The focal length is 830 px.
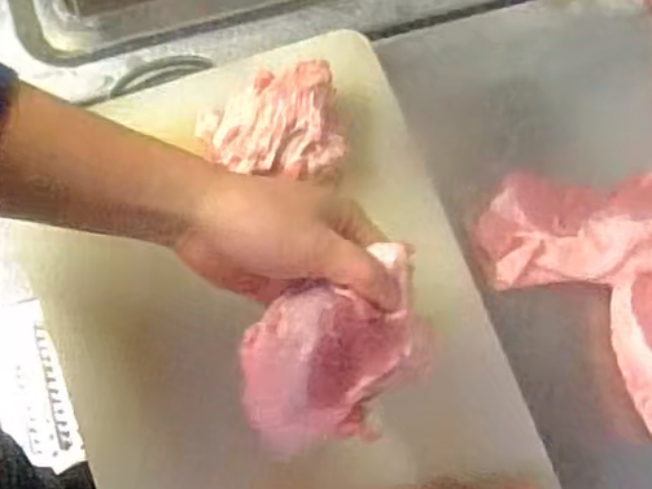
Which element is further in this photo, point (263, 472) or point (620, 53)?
point (620, 53)

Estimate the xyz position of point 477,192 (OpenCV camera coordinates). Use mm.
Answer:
(109, -36, 638)

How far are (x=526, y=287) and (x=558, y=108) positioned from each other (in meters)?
0.15

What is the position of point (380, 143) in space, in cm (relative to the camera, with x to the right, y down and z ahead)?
(3.5, -6.8, 59.1)

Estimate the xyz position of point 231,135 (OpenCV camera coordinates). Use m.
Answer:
(-0.066, -0.073, 0.568)

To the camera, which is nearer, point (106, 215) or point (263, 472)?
point (106, 215)

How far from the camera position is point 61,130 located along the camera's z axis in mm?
411

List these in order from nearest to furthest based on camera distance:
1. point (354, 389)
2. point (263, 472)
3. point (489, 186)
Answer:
point (354, 389)
point (263, 472)
point (489, 186)

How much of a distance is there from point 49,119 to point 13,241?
3.031 feet

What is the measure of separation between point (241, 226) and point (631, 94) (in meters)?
0.38

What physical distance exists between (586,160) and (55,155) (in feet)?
1.34

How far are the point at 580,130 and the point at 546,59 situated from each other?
0.207 feet

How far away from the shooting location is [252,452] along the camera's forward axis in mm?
547

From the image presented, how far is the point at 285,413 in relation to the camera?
0.42m

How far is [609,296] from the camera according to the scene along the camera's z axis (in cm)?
60.5

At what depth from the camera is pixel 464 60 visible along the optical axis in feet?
2.22

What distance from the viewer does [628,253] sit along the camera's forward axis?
0.60 meters

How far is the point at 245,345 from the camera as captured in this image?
424mm

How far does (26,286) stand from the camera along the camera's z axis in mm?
1286

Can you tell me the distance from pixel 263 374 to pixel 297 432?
3.6 centimetres

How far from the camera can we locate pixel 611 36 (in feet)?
2.25

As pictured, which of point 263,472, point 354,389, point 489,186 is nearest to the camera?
point 354,389
